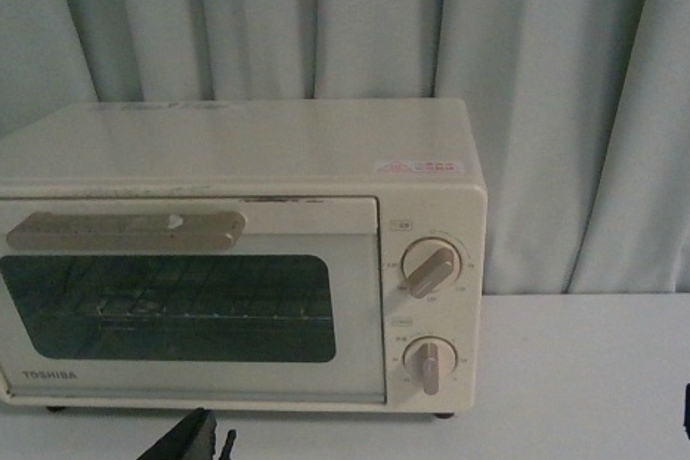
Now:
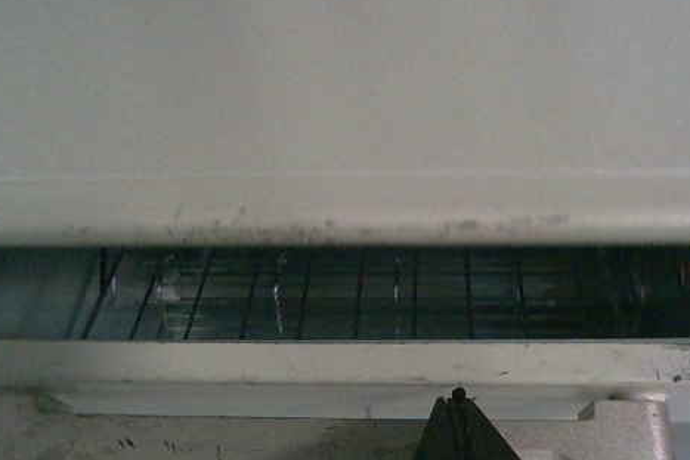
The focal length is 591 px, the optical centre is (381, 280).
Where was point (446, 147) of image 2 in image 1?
[163, 174]
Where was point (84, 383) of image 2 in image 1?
[31, 236]
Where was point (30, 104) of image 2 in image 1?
[30, 168]
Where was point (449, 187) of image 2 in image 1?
[156, 181]
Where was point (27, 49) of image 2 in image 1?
[33, 156]
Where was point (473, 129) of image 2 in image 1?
[174, 170]
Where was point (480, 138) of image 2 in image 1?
[175, 172]
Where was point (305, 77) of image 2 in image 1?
[129, 161]
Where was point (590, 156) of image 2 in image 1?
[205, 175]
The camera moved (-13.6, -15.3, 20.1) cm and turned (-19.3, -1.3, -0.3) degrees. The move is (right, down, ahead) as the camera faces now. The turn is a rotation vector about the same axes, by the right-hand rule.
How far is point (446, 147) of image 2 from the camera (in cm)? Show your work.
In image 1: (163, 174)
Lens distortion: small
Corrected for the turn = (163, 174) rotated by (19.3, 1.3, 0.3) degrees = (152, -53)
Disparity in x = 152 − 446 = -294 px
Pixels from centre = 152 − 381 = -229 px
Depth = (focal length × move right − pixels from centre × move ahead) ÷ disparity = (591 × (-13.6) − (-229) × 20.1) ÷ (-294) = (-8037.6 − (-4602.9)) ÷ (-294) = -3434.7 ÷ (-294) = 11.7 cm
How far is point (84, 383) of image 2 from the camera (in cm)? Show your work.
In image 1: (31, 236)
Lens distortion: small
Corrected for the turn = (31, 236) rotated by (19.3, 1.3, 0.3) degrees = (20, 22)
Disparity in y = 22 − 383 = -361 px
Pixels from centre = 22 − 280 = -258 px
Depth = (focal length × move down − pixels from centre × move ahead) ÷ disparity = (591 × (-15.3) − (-258) × 20.1) ÷ (-361) = (-9042.3 − (-5185.8)) ÷ (-361) = -3856.5 ÷ (-361) = 10.7 cm
